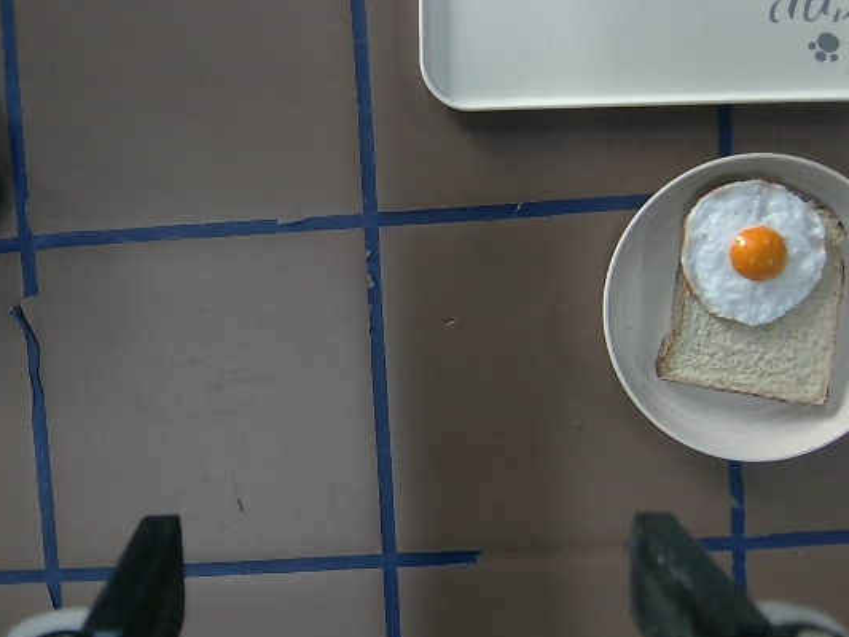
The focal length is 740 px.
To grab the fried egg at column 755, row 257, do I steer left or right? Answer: right
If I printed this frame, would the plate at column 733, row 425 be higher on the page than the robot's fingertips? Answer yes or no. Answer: yes
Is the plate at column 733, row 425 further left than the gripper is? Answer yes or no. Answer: no
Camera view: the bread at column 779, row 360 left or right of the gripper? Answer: right
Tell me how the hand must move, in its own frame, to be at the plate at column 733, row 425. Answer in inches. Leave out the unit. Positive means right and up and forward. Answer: (10, -3, 13)
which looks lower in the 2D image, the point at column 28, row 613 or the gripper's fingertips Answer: the point at column 28, row 613
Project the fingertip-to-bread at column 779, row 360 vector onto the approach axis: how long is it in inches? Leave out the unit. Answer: 13
